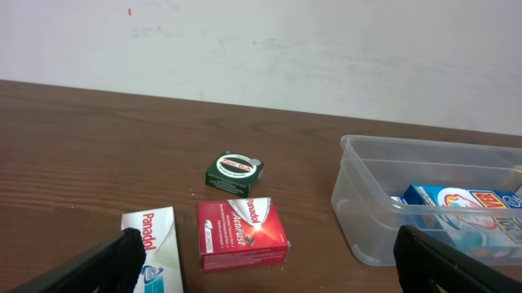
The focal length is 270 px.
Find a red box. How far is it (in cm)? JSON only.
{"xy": [243, 241], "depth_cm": 26.1}
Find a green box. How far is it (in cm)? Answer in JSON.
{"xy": [234, 171], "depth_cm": 36.2}
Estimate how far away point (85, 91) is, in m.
0.566
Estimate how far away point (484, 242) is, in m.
0.268
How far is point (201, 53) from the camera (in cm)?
55.0
